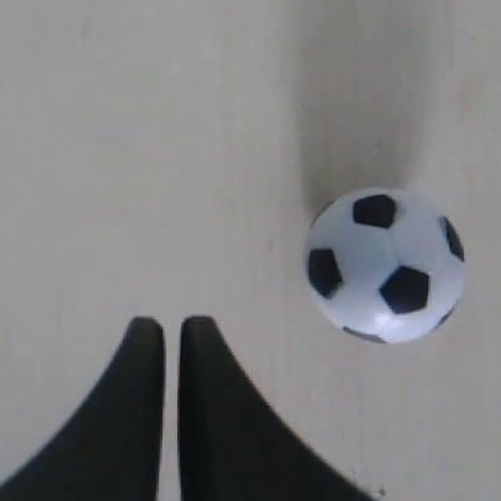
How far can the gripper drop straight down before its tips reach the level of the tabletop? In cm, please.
I'd estimate 4.9 centimetres.
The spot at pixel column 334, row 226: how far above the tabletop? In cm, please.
Its height is 2.4 centimetres.
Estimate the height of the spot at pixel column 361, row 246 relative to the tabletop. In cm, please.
Its height is 3.1 centimetres.
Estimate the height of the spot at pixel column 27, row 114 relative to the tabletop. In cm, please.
It's 0.0 centimetres up.
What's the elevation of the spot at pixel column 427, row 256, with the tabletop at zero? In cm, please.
Its height is 3.5 centimetres.
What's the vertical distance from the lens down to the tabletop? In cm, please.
The camera is at 16.1 centimetres.
